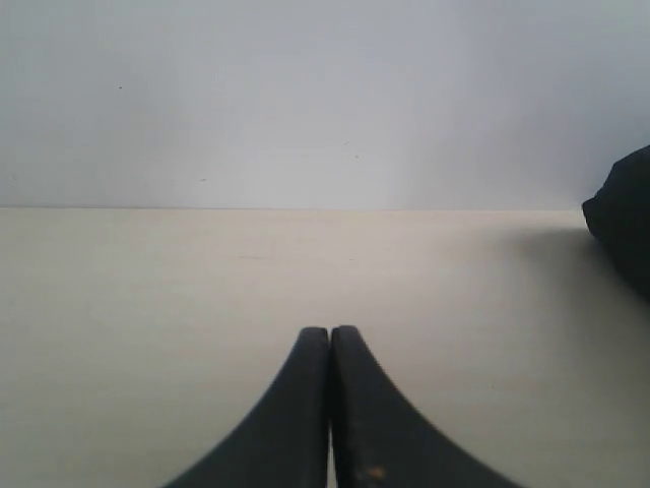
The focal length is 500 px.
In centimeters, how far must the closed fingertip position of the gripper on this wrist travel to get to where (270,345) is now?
33.8

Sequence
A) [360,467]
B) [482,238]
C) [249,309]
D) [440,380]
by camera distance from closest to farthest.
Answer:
1. [360,467]
2. [440,380]
3. [249,309]
4. [482,238]

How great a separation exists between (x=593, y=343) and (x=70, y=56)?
0.634 m

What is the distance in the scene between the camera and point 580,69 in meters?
0.619

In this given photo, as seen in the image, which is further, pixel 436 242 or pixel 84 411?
pixel 436 242

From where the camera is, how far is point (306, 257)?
59.1 cm

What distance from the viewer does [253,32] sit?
1.914 feet

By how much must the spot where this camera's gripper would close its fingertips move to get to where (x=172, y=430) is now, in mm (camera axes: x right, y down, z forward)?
(-109, 113, 239)

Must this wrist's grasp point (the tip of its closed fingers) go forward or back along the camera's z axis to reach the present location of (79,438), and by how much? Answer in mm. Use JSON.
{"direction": "forward", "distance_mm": 231}

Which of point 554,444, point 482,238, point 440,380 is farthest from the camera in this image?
point 482,238

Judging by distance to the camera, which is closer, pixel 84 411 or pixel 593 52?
pixel 84 411

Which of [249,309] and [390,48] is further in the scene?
[390,48]

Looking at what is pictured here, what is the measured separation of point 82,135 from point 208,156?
0.514 feet

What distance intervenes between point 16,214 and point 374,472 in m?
0.737

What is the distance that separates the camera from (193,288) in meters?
0.524

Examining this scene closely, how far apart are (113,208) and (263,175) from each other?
214mm

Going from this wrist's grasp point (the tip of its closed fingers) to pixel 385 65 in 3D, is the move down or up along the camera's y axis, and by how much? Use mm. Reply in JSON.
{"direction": "up", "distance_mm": 227}

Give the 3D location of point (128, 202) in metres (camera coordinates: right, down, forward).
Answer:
(-0.270, -0.030, 0.696)

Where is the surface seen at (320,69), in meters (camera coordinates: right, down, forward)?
(-0.004, -0.188, 0.609)

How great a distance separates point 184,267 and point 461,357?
1.016 ft

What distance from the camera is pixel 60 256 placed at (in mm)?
574

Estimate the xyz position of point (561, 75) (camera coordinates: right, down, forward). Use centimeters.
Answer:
(29.3, -18.3, 62.3)

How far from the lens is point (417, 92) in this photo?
0.628m

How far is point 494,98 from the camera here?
2.083 feet

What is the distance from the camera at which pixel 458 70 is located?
616 mm

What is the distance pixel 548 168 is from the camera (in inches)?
27.24
